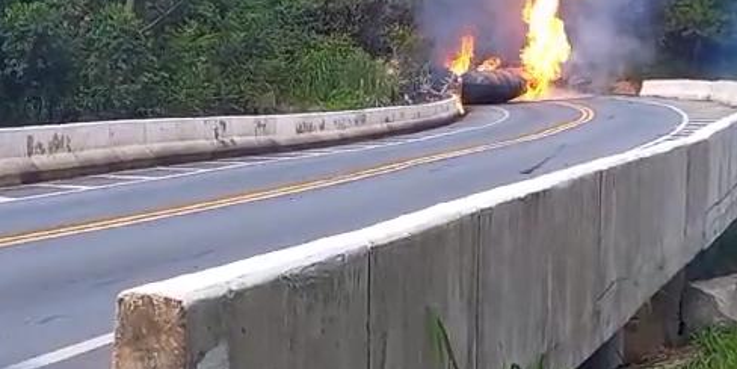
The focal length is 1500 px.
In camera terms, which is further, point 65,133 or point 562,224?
point 65,133

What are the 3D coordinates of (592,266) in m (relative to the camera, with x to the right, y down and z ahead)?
(1.43, 0.53, 9.53)

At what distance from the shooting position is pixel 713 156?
16.3 metres

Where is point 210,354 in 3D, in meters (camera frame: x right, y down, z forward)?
(-0.45, 0.49, 4.34)

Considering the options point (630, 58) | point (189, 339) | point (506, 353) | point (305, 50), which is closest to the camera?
point (189, 339)

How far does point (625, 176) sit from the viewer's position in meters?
10.6

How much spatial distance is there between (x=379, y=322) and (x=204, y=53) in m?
39.2

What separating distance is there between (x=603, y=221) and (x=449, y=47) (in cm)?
4862

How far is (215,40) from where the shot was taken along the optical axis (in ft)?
147

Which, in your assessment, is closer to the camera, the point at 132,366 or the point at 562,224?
the point at 132,366

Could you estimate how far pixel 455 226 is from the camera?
21.6ft

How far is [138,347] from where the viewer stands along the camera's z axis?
4230 millimetres

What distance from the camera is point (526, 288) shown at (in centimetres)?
781

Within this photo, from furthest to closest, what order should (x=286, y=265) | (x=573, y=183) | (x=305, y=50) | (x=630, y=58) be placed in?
(x=630, y=58) → (x=305, y=50) → (x=573, y=183) → (x=286, y=265)

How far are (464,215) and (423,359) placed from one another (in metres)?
0.86

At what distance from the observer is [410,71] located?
172 feet

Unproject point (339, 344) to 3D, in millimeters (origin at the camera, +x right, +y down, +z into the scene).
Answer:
(-103, 561, 5295)

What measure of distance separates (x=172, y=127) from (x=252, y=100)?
2172 cm

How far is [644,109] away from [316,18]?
52.7 feet

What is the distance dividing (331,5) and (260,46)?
9.57 m

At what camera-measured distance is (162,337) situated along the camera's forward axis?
4.20 m

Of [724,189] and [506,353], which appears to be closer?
[506,353]

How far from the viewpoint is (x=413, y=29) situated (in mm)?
57178
